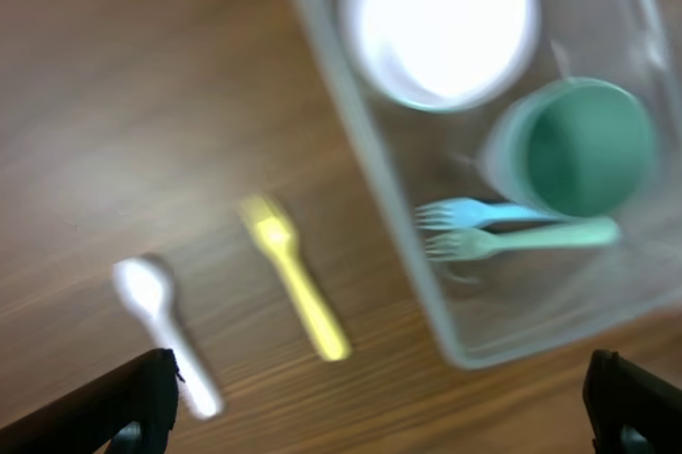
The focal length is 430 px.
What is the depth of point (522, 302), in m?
0.357
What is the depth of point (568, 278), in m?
0.353
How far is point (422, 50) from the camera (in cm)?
26.0
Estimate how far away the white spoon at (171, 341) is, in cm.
37.3
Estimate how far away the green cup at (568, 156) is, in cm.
20.8
